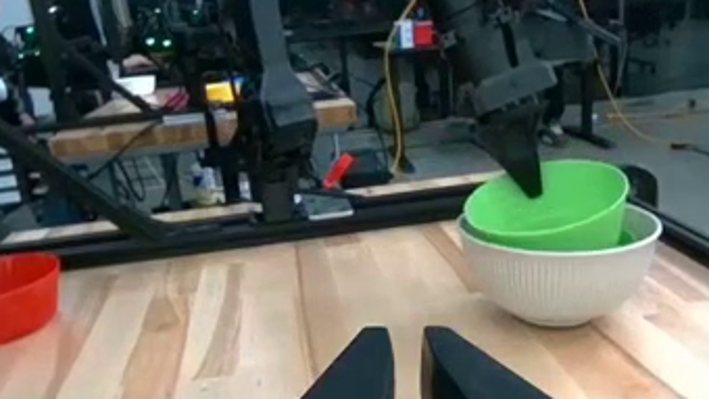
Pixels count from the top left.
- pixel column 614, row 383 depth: 0.412m
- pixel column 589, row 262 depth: 0.442m
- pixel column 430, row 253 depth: 0.680m
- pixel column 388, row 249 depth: 0.706m
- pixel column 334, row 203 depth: 0.800m
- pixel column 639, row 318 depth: 0.492m
